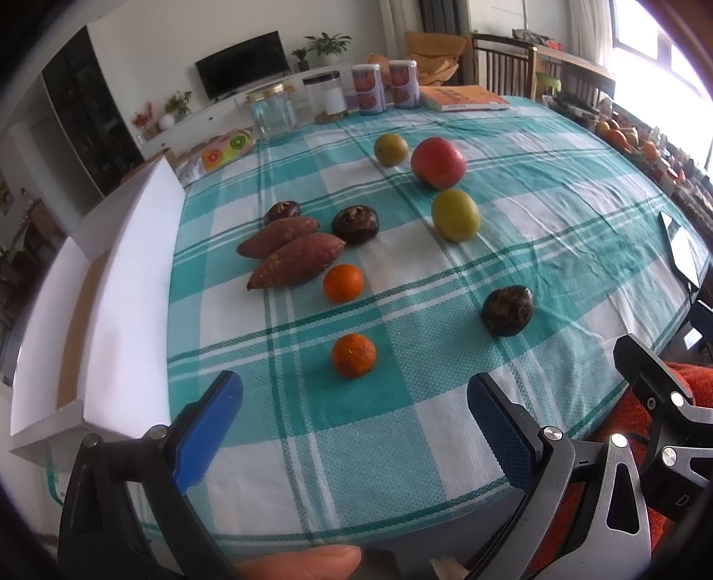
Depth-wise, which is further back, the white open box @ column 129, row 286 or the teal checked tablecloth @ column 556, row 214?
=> teal checked tablecloth
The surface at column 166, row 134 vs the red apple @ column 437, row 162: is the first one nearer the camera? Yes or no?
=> No
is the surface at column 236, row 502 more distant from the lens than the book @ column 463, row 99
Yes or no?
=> No
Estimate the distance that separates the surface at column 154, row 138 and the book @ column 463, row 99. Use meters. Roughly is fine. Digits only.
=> 3.00
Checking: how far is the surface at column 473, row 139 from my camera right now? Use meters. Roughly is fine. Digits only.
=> 0.39
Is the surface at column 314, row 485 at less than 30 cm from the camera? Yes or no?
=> Yes
